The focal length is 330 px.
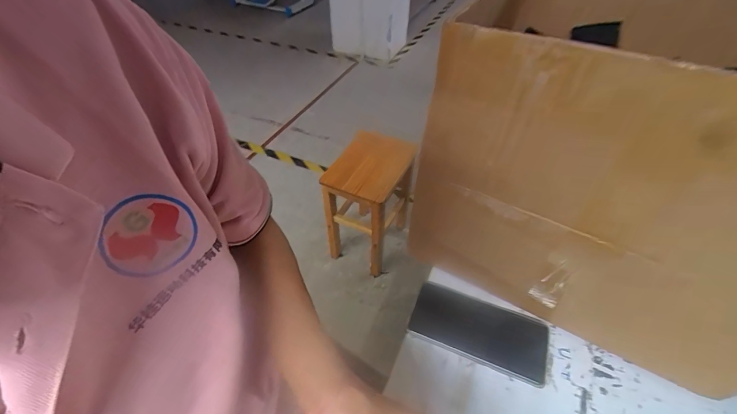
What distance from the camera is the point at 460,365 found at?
0.386 m

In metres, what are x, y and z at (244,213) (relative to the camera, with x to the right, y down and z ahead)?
(-0.102, 0.006, 0.272)

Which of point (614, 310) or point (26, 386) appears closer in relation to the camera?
point (26, 386)

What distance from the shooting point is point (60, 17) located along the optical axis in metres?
0.145

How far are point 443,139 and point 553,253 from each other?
0.541ft

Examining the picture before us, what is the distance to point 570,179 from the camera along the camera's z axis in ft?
0.951

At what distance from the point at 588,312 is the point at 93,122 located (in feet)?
1.521

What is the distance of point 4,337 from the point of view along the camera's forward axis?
0.377ft

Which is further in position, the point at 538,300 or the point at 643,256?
the point at 538,300

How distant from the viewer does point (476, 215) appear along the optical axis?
0.367 meters

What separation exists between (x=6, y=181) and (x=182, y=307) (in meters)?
0.113

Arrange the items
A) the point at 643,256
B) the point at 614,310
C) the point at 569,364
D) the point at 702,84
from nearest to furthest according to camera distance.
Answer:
the point at 702,84 → the point at 643,256 → the point at 614,310 → the point at 569,364

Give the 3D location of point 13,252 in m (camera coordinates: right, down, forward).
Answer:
(-0.123, 0.016, 0.115)

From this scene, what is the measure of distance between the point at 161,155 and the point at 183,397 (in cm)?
14.6

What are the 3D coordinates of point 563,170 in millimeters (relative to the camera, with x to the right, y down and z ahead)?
(171, -32, 289)

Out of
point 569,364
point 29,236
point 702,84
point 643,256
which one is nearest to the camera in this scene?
point 29,236

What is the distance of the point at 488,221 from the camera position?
0.364 metres

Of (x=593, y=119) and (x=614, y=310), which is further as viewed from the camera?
(x=614, y=310)

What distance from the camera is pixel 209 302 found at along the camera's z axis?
21.3 centimetres

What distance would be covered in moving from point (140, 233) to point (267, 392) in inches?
7.29

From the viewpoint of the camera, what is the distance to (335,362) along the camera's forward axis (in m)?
0.259

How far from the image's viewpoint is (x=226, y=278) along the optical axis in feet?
0.722

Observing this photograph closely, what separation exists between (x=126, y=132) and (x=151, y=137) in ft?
0.037
